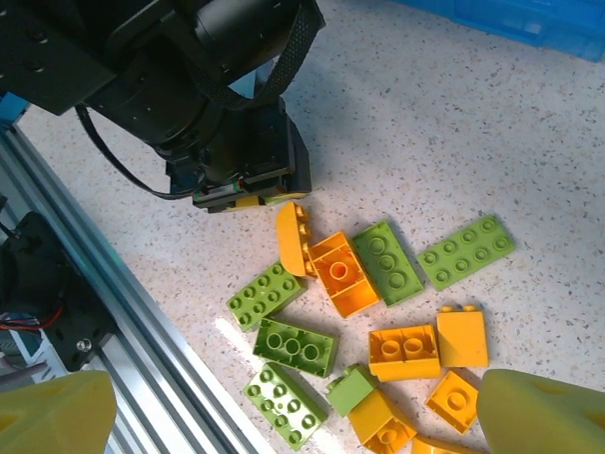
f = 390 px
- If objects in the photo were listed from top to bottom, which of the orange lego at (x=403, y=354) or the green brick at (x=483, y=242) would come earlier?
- The green brick
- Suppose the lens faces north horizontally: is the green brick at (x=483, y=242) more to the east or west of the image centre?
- East
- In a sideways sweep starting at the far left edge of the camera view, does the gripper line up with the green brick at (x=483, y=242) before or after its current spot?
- After
